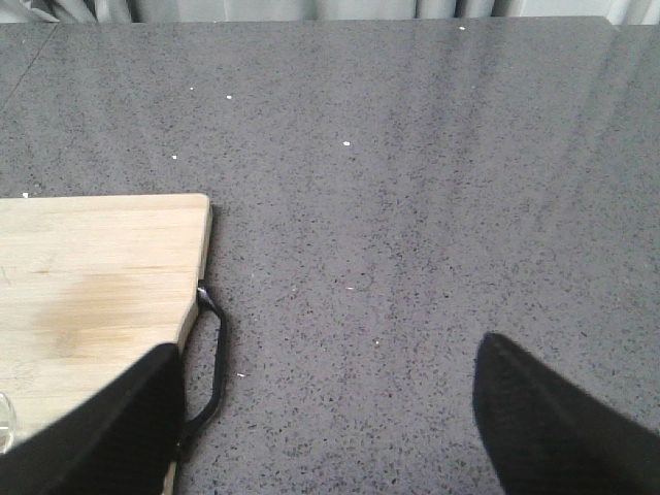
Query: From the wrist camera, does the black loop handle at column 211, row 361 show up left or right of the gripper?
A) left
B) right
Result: A
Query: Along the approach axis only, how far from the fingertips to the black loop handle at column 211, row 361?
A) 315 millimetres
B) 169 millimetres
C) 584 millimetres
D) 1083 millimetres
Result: B
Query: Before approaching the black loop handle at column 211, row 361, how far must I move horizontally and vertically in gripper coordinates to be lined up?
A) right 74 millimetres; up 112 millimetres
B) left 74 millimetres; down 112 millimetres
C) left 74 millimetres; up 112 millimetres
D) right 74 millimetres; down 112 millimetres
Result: B
